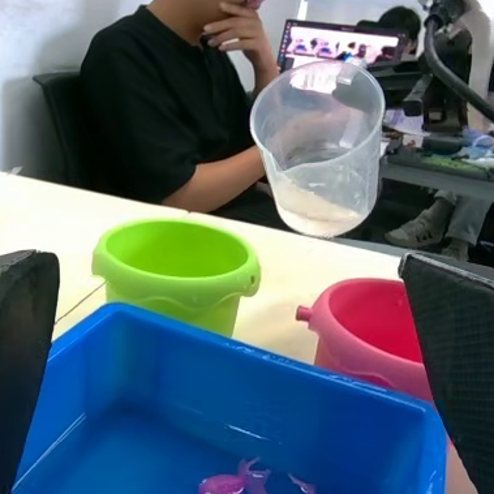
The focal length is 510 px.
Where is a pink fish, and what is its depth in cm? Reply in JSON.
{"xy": [224, 490], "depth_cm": 26.1}
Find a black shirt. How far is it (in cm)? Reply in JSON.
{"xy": [167, 101], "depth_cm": 94.7}
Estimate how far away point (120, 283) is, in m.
0.320
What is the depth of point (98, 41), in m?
0.920
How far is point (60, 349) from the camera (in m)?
0.256
